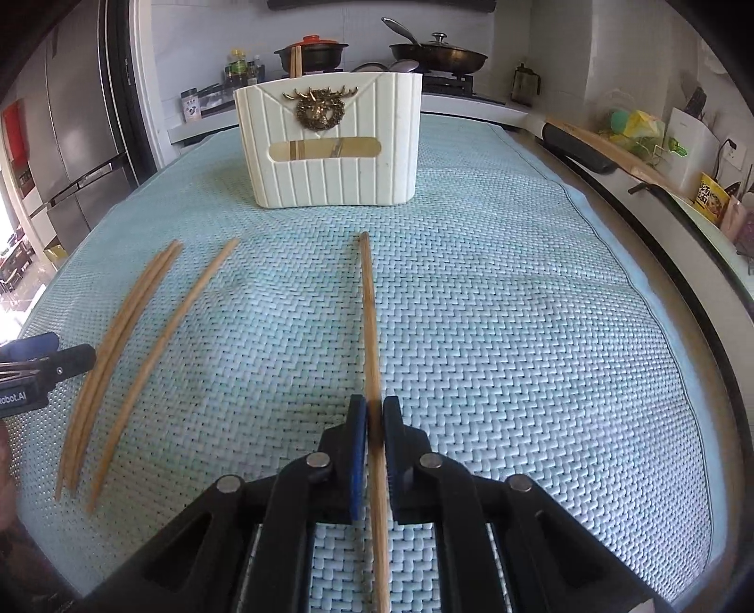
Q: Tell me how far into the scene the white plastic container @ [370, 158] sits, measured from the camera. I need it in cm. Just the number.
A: 21.2
